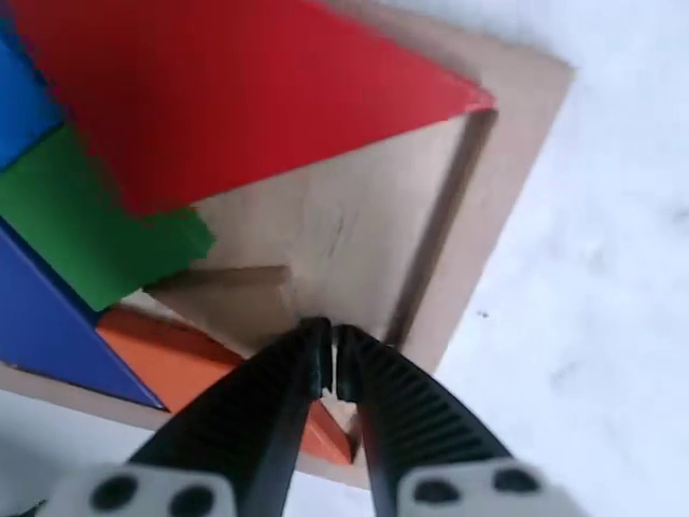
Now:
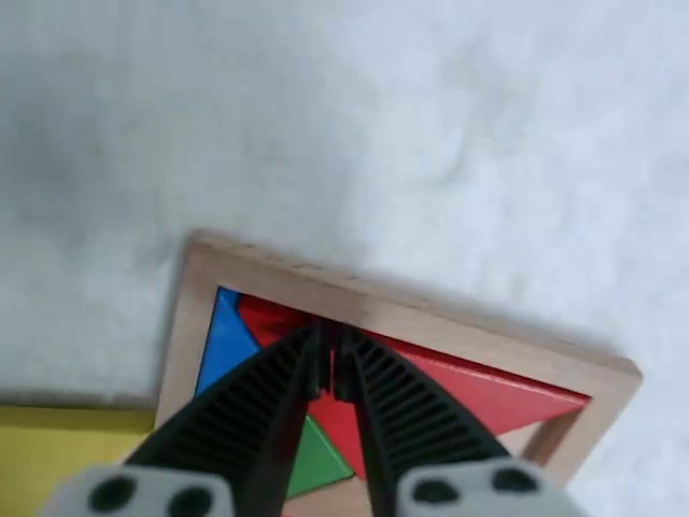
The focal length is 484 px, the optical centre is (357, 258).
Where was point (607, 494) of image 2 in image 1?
[555, 334]
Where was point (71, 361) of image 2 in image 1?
out of view
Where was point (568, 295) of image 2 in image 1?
out of view
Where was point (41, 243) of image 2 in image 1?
out of view
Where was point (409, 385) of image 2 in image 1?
on the gripper
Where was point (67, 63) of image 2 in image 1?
out of view
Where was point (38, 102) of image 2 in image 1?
out of view
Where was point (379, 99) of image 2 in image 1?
out of view
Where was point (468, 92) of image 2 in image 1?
out of view
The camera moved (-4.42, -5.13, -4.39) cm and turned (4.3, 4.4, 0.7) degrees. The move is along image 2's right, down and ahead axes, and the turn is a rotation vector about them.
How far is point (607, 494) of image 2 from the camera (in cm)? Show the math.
Same point in image 1: (555, 334)
Lens distortion: small
With the camera's turn undone = (555, 334) rotated by (-4.3, -4.4, -0.7) degrees = (516, 367)
Shift in y = 367 − 494 = -127 px
Pixels from centre = 367 − 258 = 109 px
Depth = (focal length × move down − pixels from centre × move ahead) ÷ shift = (484 × (-5.13) − 109 × (-4.39)) ÷ (-127) = (-2482.92 − (-478.51)) ÷ (-127) = -2004.41 ÷ (-127) = 15.8 cm
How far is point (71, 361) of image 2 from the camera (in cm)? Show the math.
Same point in image 1: out of view, so can't triangulate
Depth ≈ 14.1 cm
